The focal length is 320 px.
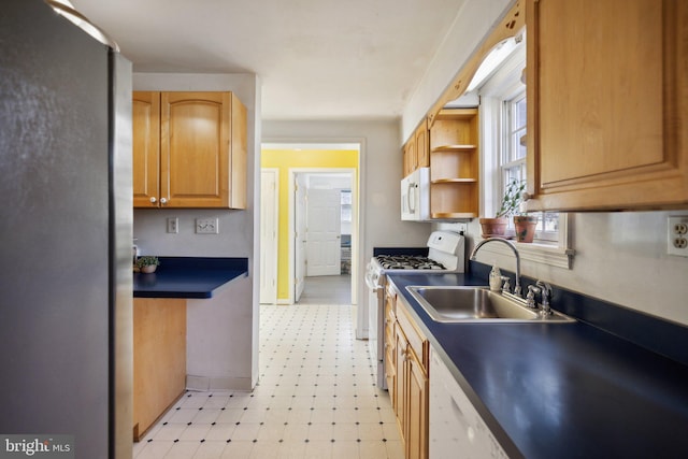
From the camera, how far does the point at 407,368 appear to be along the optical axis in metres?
1.52

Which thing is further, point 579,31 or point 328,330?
point 328,330

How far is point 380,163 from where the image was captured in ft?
11.1

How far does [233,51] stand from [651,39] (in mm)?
2086

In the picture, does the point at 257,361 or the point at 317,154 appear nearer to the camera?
the point at 257,361

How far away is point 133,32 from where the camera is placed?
6.11 feet

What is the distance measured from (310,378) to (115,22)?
2623 millimetres

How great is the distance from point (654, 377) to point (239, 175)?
7.32 feet

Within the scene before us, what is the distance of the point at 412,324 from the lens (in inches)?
56.6

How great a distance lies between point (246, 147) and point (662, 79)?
224 cm

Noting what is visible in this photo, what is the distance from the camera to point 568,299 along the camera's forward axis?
1.26 m

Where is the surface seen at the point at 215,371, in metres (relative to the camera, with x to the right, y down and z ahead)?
(-0.95, 1.05, 2.39)

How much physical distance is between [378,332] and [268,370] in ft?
3.31

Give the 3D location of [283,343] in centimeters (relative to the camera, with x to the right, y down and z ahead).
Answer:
(-62, 116, 327)

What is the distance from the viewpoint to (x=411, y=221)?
11.1 ft

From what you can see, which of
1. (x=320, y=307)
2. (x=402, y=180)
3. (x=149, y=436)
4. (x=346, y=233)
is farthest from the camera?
(x=346, y=233)

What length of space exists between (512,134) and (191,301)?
100 inches

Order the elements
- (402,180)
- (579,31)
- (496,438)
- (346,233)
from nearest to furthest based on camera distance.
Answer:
(496,438), (579,31), (402,180), (346,233)

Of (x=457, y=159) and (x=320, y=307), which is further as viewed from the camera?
(x=320, y=307)

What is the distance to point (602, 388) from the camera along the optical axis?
0.73 meters

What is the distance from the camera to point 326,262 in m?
7.12

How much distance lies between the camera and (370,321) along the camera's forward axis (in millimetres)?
3232

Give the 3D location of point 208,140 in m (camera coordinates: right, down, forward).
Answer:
(-0.90, -0.59, 2.13)
